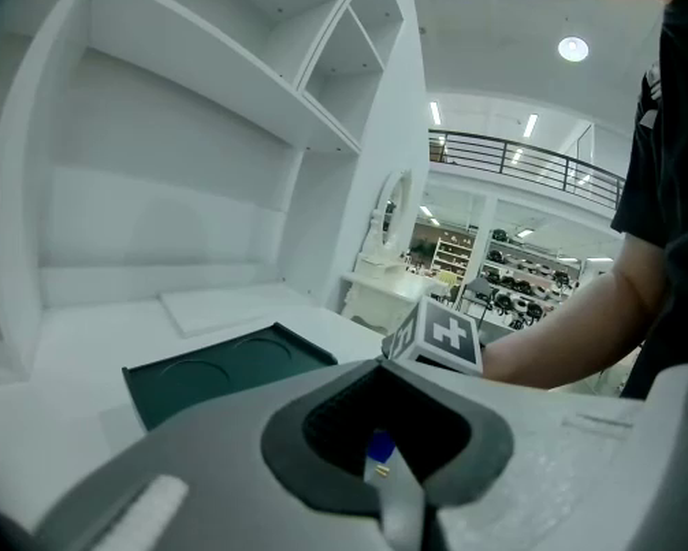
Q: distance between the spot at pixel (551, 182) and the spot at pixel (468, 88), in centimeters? 266.5 cm
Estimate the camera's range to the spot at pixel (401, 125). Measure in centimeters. 121.6 cm
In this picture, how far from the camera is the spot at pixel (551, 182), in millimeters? 2612 mm
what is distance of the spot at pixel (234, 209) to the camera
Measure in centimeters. 59.2 cm
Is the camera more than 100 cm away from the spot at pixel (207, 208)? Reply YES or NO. NO
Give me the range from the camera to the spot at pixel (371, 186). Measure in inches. 46.7 in
